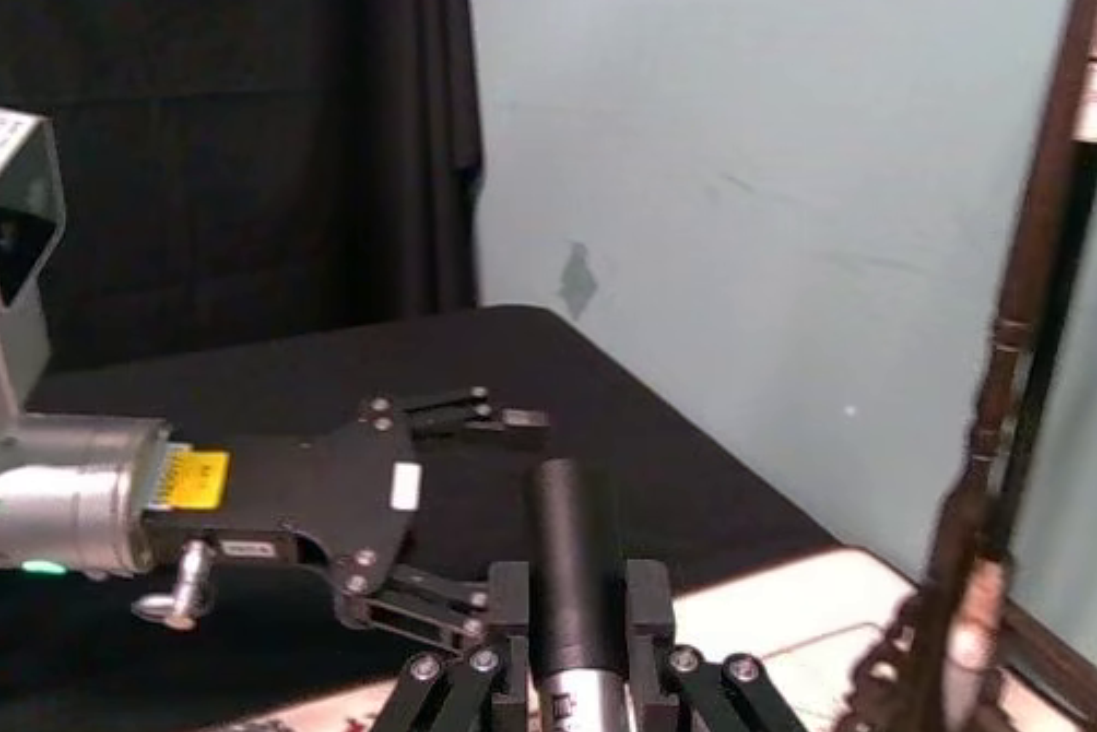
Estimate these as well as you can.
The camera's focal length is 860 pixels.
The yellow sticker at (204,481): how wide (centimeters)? Approx. 2.0 cm
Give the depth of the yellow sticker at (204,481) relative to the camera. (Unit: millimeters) Approx. 308 mm
